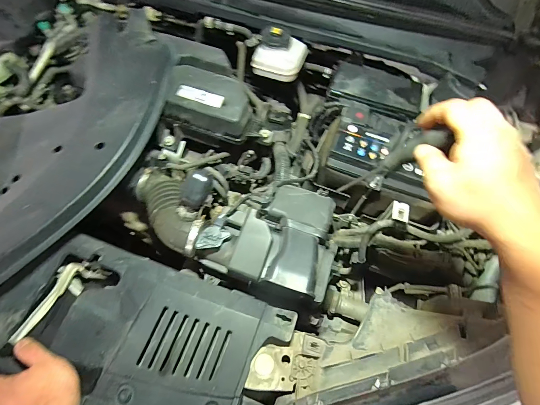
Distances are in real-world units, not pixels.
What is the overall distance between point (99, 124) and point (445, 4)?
789mm

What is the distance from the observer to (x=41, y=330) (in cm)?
47.9

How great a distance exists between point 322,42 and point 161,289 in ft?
2.26

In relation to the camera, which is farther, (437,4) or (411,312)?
(437,4)

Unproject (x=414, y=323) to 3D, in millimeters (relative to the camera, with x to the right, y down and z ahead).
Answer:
(228, 191, 445)

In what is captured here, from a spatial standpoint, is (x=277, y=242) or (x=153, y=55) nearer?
(x=277, y=242)

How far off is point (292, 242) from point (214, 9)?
0.66 metres

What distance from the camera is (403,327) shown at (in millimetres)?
445

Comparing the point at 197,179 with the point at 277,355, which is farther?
the point at 197,179

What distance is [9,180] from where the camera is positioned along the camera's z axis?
0.51 metres

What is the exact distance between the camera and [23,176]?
51.4 centimetres

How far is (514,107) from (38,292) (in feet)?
3.15

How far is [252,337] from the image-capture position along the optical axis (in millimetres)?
448

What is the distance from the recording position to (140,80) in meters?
0.58

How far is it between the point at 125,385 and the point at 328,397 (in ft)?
0.98

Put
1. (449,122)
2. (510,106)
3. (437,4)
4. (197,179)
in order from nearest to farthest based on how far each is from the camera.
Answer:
(449,122) < (197,179) < (510,106) < (437,4)

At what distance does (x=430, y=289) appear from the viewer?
550 millimetres

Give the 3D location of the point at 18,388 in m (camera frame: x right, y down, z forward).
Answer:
(-0.336, 0.249, 0.377)

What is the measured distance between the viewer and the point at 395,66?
707mm

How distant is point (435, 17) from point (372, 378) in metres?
0.77

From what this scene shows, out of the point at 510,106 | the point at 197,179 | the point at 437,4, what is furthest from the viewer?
the point at 437,4

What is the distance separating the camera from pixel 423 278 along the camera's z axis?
0.71 metres

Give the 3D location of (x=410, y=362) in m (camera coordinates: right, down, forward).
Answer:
(0.206, 0.233, 0.412)
